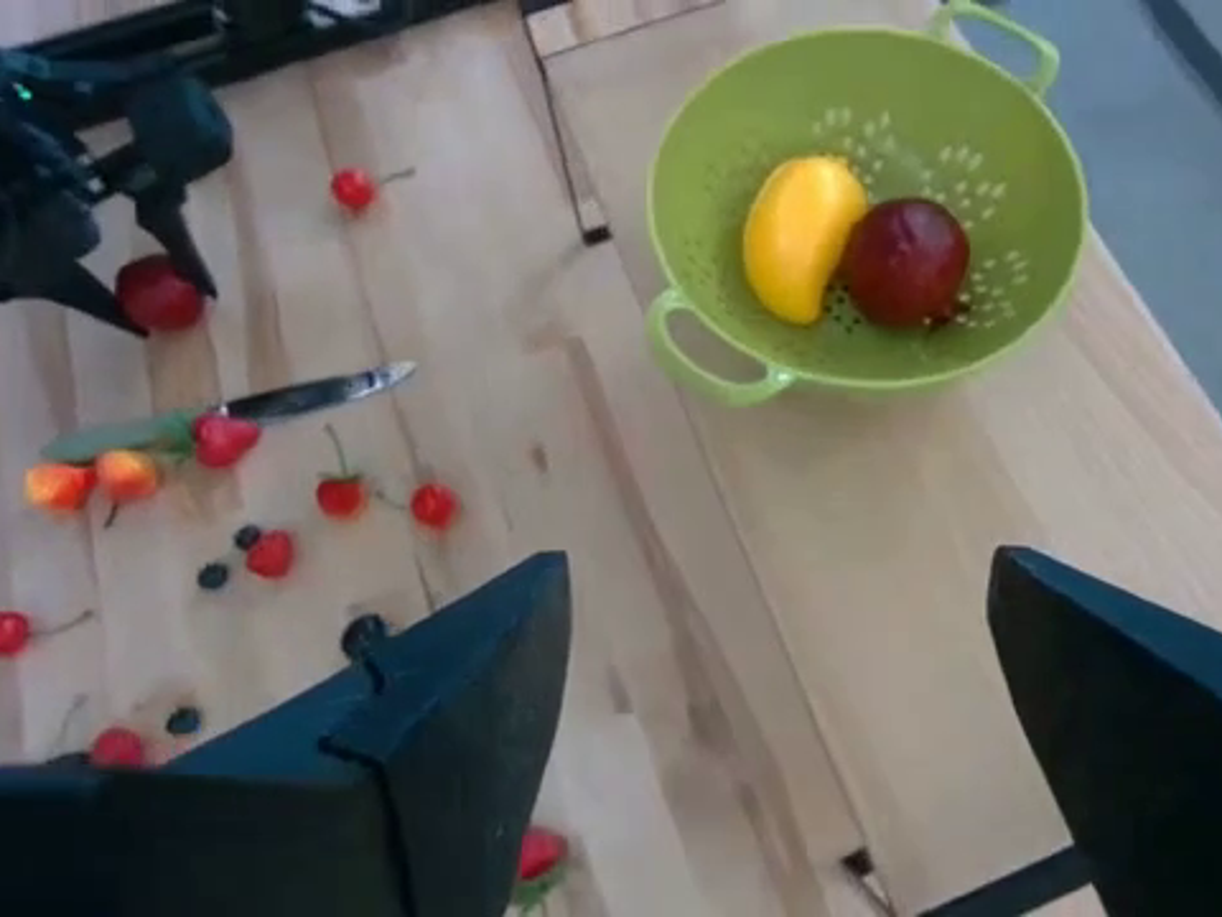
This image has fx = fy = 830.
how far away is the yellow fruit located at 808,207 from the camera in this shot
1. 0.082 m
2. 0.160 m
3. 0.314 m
3

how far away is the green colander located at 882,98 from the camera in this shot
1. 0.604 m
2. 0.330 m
2

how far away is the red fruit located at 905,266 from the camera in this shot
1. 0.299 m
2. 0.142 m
1

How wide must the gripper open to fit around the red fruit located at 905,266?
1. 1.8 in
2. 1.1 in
1

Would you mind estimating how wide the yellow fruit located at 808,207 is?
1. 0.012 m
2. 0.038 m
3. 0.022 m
2

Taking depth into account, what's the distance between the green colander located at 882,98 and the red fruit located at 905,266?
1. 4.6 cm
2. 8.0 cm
2

